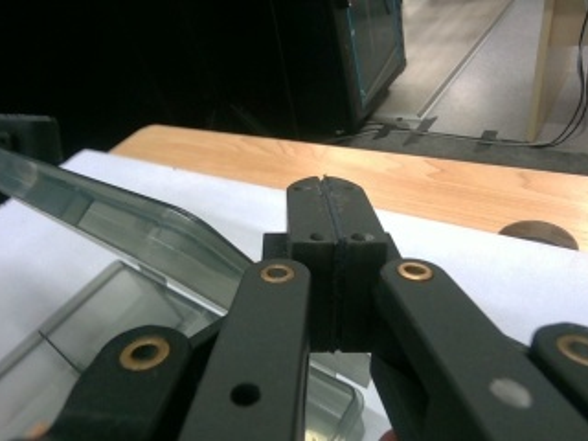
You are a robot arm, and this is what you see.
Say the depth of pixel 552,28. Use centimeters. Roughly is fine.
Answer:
Around 114 cm.
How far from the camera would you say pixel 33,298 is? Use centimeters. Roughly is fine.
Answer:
Around 34 cm.
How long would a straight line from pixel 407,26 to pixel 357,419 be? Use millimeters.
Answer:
Around 2871 mm.
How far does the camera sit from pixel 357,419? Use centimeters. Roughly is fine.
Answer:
Around 17 cm.
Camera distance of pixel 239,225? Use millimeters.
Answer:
Around 342 mm.
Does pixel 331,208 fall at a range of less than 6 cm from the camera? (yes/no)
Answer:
No.
